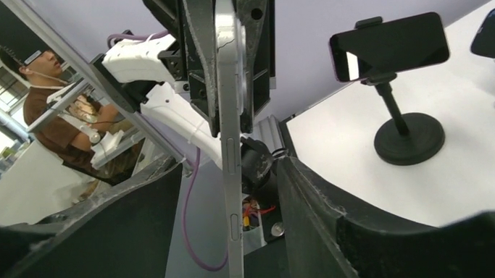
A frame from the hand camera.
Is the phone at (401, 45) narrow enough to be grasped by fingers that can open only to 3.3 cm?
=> no
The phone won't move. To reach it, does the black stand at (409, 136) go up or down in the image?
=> up
